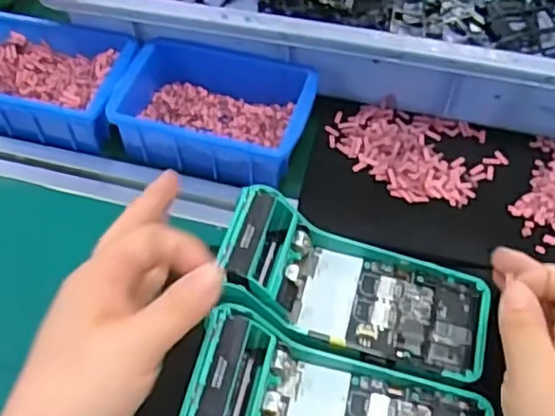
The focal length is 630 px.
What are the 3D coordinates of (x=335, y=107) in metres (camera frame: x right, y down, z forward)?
(0.047, -0.082, 0.524)

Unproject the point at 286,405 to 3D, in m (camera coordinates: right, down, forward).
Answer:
(0.005, 0.117, 0.372)

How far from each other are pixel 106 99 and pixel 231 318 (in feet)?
0.722

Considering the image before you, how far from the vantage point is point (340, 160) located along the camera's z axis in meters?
0.495

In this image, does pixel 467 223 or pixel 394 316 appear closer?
pixel 394 316

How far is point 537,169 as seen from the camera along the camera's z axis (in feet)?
1.609

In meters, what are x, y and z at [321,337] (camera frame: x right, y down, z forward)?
(0.026, 0.078, 0.381)

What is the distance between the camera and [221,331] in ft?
1.113

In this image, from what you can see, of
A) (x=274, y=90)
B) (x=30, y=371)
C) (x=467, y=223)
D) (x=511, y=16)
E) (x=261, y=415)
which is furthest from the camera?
(x=511, y=16)

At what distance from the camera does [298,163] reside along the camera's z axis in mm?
506

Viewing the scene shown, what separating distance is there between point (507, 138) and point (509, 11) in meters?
0.139

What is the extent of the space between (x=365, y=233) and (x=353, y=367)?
0.109m

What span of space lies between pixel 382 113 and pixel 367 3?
125mm

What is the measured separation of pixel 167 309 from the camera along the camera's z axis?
284 millimetres

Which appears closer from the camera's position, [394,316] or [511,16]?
[394,316]

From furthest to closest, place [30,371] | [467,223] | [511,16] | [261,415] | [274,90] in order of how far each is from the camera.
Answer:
[511,16] > [274,90] > [467,223] > [261,415] > [30,371]

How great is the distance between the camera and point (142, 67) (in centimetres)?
49.6

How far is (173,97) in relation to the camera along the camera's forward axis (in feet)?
1.723

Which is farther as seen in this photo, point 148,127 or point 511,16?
point 511,16

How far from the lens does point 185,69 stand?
20.82 inches

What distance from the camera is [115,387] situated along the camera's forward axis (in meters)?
0.270

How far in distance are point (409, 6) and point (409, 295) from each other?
11.38 inches

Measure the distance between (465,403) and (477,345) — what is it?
0.039 m
